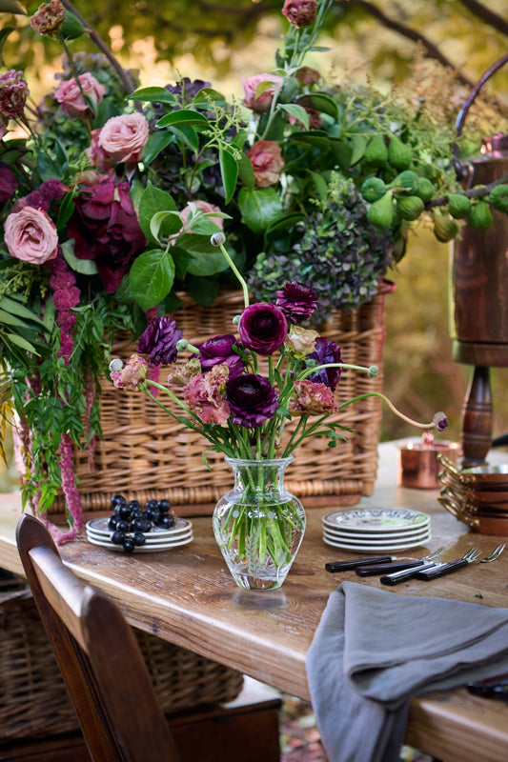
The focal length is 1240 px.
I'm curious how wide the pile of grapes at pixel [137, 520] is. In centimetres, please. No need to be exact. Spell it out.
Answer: ten centimetres
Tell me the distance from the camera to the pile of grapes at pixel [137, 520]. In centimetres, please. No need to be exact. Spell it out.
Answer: one hundred ninety-six centimetres
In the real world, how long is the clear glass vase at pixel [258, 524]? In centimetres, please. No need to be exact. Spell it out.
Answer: eighteen centimetres
